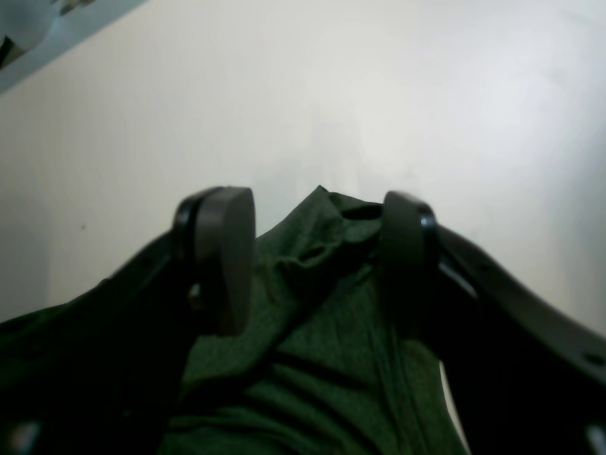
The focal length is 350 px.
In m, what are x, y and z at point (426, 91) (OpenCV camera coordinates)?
(0.095, -0.105, 0.263)

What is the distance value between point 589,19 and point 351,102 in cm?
17.5

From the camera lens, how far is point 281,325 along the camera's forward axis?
228 millimetres

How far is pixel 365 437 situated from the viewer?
19.1 centimetres

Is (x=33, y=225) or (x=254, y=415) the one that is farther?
(x=33, y=225)

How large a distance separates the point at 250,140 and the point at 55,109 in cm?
31.3

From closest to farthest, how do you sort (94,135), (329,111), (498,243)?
(498,243) < (329,111) < (94,135)

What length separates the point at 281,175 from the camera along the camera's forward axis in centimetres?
28.4

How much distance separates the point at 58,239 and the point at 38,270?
0.113ft

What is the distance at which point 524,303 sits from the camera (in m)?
0.06

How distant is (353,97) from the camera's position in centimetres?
28.6

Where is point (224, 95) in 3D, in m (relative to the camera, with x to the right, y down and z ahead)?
(-0.077, -0.131, 0.345)

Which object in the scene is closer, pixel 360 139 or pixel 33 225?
pixel 360 139

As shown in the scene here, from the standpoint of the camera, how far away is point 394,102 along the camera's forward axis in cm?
27.0

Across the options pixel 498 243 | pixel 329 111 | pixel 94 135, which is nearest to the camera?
pixel 498 243

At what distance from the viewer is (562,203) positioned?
0.20 m

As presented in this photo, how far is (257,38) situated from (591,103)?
0.971ft

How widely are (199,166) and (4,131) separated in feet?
1.17

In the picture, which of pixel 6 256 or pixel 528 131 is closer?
pixel 528 131

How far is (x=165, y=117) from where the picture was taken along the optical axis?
366 mm

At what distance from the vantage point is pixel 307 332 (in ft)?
0.75

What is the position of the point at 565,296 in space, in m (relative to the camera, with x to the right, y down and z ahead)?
(0.144, 0.037, 0.183)

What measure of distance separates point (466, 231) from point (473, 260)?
0.15m
